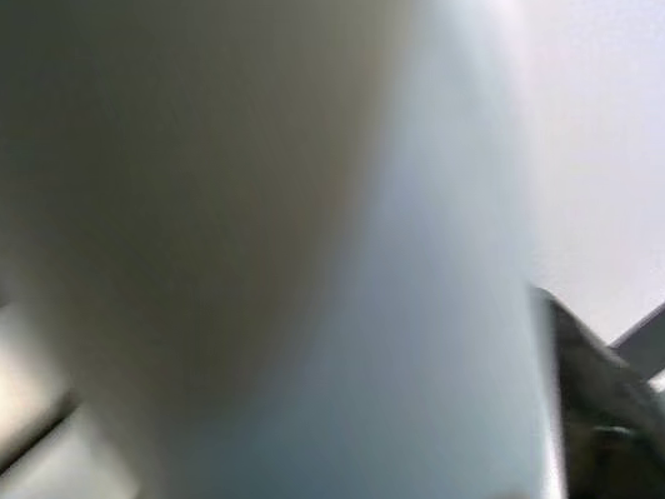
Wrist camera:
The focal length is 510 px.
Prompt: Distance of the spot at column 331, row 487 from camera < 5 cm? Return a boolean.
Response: false

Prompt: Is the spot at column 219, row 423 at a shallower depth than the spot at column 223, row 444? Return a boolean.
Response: false

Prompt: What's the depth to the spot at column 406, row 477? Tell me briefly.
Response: Looks like 9.9 cm.

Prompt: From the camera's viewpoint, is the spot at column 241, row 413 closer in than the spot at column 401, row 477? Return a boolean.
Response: false

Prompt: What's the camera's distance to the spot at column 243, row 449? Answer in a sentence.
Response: That's 10.9 cm.

